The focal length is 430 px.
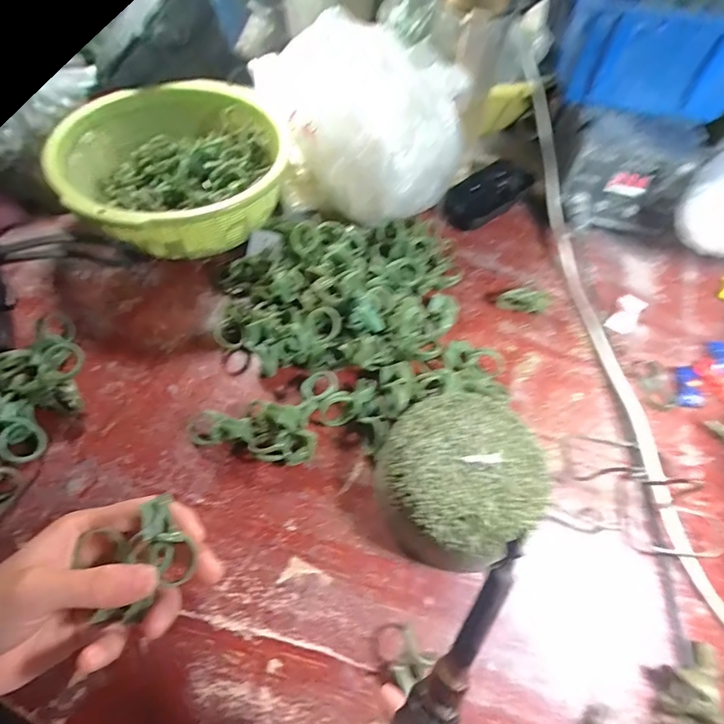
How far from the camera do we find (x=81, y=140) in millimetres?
397

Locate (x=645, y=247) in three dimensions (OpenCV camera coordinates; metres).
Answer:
(0.295, -0.119, 0.443)

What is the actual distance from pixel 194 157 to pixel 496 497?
1.214 feet

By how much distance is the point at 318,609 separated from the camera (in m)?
0.26

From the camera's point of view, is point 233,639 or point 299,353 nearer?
point 233,639

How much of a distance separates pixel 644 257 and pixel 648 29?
7.75 inches

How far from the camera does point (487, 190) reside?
0.47 metres

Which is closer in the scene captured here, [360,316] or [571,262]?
[360,316]

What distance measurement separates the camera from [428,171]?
37.5cm

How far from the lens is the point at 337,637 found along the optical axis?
249mm

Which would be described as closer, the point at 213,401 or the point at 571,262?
the point at 213,401

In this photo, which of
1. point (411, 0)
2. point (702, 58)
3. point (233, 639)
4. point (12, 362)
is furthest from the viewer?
point (411, 0)

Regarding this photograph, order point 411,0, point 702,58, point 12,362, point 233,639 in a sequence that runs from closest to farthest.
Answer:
point 233,639 < point 12,362 < point 702,58 < point 411,0

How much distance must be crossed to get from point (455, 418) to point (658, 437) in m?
0.17

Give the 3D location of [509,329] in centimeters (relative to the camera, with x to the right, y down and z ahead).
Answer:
(13.1, -2.9, 37.9)

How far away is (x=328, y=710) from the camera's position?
0.23 metres

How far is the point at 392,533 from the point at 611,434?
185mm

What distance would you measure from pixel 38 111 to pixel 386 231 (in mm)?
345

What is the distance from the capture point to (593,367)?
1.178ft

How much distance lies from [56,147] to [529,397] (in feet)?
1.57

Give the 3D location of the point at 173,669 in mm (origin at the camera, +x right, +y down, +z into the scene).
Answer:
(-105, 171, 237)

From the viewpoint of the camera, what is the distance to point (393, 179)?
35.6 centimetres

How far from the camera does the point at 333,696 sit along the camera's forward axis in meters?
0.23
